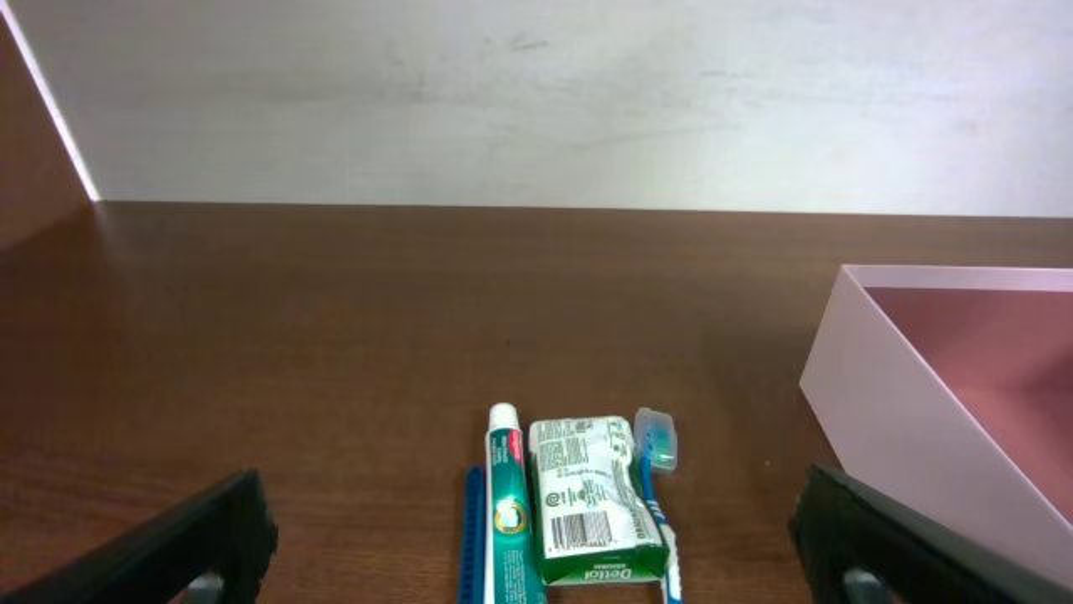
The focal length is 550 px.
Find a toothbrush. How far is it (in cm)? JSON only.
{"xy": [654, 425], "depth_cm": 32.0}
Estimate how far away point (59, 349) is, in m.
0.400
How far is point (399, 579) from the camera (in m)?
0.254
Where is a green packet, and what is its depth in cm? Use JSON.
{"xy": [601, 546], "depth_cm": 23.4}
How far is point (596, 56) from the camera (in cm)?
53.6
